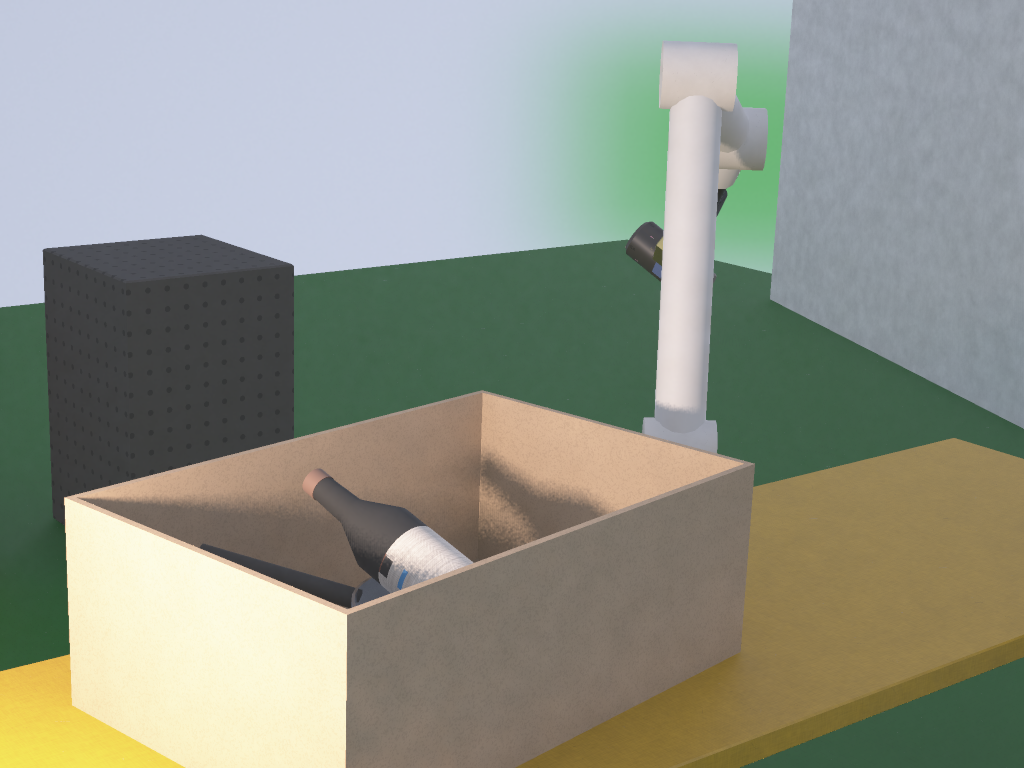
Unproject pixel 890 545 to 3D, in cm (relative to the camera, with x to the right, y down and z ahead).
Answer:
(50.2, 21.4, 220.0)

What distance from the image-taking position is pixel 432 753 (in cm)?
147.4

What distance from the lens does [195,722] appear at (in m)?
1.526

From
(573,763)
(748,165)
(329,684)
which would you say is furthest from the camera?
(748,165)

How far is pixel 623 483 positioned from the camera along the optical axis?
6.267 ft

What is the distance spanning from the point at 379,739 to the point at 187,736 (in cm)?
22.5

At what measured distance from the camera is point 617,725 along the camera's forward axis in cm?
166.4

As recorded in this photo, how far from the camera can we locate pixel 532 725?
5.183ft

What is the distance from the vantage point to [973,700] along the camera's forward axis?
3.185 meters

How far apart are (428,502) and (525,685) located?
1.563 ft

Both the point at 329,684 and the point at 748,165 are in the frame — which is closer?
the point at 329,684

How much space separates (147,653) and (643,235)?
3.799ft

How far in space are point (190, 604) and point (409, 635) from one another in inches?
8.61

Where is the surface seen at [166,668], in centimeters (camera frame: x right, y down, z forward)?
(-32.1, 26.5, 154.2)

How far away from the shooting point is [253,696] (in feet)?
4.789

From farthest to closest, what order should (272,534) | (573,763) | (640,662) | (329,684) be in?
(272,534) → (640,662) → (573,763) → (329,684)

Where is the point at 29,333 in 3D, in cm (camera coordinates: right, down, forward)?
(-167.9, -17.6, 577.0)

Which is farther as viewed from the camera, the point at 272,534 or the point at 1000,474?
the point at 1000,474

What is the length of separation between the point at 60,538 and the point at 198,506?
2.257m

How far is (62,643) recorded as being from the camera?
3.291 meters

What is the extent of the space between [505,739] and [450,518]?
0.517 m

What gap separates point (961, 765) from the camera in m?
2.927

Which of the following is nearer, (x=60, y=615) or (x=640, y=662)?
(x=640, y=662)
